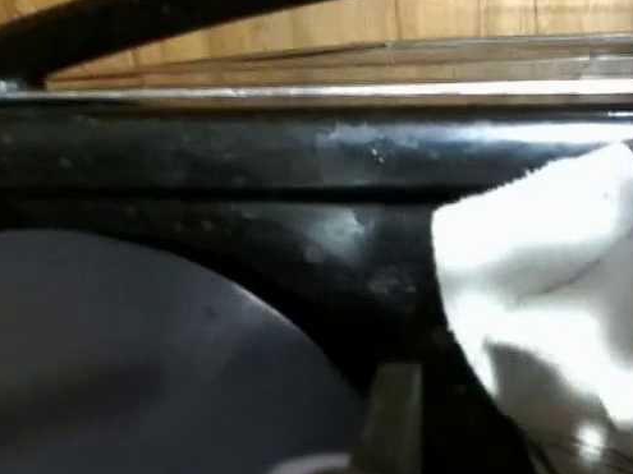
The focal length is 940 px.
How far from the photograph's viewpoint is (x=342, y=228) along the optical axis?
0.888 feet

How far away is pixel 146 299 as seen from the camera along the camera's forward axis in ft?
0.798

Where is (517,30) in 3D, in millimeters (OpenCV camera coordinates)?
(251, -260, 1167)

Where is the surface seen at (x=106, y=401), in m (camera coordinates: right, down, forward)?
(-0.041, 0.033, 0.198)

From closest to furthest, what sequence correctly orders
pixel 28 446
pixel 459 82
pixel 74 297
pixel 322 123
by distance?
pixel 28 446 < pixel 74 297 < pixel 322 123 < pixel 459 82

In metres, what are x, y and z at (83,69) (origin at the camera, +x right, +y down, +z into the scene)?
(-0.086, -0.063, 0.385)

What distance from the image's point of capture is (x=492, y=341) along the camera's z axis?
0.722ft

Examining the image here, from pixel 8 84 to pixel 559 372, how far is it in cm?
25.8

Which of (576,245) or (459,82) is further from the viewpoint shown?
(459,82)

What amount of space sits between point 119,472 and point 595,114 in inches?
5.81

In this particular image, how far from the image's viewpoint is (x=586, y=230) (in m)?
0.205

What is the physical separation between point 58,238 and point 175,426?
3.53 inches

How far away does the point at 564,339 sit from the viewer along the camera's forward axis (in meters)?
0.208

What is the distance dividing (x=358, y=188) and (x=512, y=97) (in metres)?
0.051

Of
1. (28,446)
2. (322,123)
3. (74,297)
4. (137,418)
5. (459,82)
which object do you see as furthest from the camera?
(459,82)

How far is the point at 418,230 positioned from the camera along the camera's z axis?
0.263 meters

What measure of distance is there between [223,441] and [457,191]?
96mm

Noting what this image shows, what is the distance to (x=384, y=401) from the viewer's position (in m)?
0.140

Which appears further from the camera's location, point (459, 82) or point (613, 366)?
point (459, 82)

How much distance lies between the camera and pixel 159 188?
0.938 ft

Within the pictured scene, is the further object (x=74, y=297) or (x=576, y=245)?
(x=74, y=297)

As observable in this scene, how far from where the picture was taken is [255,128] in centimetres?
27.3

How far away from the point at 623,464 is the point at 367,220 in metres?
0.099
